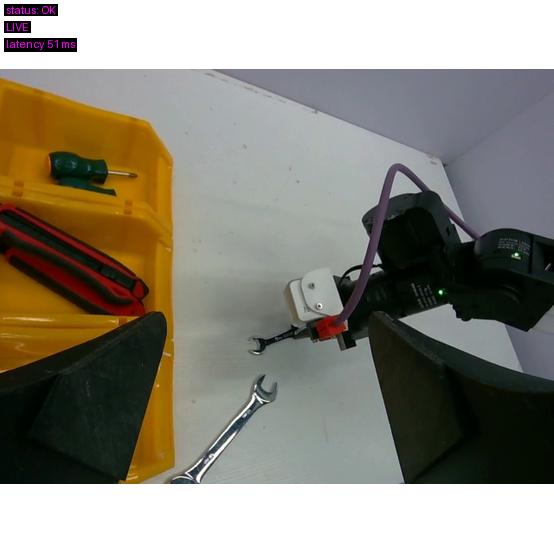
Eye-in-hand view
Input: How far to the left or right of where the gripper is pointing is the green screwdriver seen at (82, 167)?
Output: left by 8.3 in
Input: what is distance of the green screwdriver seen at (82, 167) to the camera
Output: approx. 14.5 in
